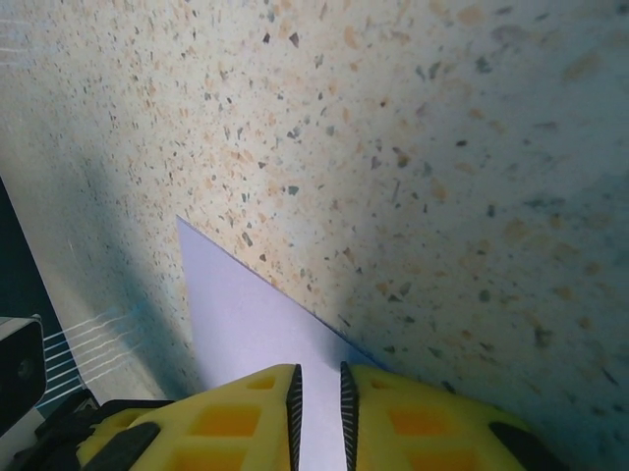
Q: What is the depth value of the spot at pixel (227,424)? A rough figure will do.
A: 0.07 m, roughly.
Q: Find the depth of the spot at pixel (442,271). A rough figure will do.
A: The depth is 0.07 m.
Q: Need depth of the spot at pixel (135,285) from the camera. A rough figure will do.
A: Maybe 0.21 m.
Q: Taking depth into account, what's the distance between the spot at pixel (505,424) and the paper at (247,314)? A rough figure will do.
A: 0.08 m or so.
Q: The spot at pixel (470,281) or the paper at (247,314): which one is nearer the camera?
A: It looks like the spot at pixel (470,281) is nearer.
